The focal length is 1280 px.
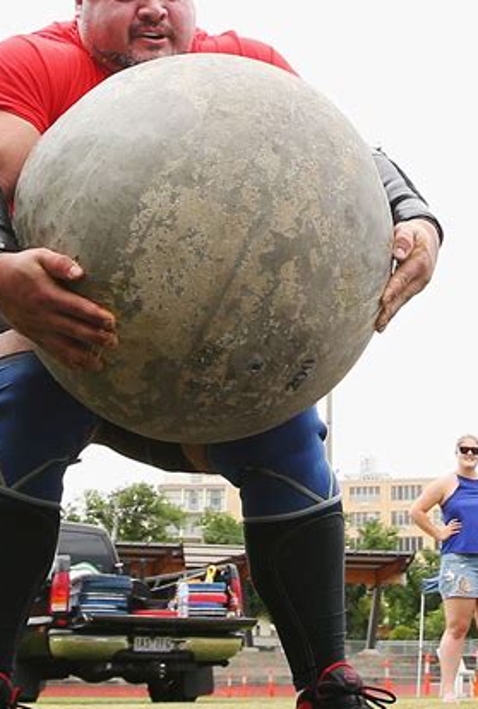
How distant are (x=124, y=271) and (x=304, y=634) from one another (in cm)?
117

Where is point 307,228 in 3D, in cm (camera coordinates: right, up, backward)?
(12, 21, -216)

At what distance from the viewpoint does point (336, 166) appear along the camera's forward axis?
224 centimetres

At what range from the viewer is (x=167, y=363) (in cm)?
221

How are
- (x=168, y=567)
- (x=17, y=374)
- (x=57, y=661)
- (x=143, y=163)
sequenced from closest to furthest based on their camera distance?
(x=143, y=163) < (x=17, y=374) < (x=57, y=661) < (x=168, y=567)

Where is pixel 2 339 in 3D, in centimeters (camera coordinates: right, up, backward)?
(-52, 3, -283)

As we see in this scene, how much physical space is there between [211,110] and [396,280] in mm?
513

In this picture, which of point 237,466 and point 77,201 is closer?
point 77,201

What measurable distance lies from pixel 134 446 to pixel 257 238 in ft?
3.33

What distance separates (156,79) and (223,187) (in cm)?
27

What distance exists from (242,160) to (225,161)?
1.2 inches

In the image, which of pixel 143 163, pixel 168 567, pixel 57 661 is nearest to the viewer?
pixel 143 163

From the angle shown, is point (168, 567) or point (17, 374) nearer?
point (17, 374)

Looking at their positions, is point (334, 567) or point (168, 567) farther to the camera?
point (168, 567)

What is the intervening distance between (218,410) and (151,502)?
6858 cm

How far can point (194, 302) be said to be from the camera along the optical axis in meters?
2.14

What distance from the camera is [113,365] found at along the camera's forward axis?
2.24 metres

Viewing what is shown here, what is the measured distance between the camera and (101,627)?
11.6m

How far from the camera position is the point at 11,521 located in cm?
274

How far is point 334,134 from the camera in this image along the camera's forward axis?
7.47ft

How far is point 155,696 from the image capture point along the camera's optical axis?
43.8 ft

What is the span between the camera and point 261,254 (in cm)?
213

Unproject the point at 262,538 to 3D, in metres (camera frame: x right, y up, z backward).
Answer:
(0.06, -0.42, -2.95)
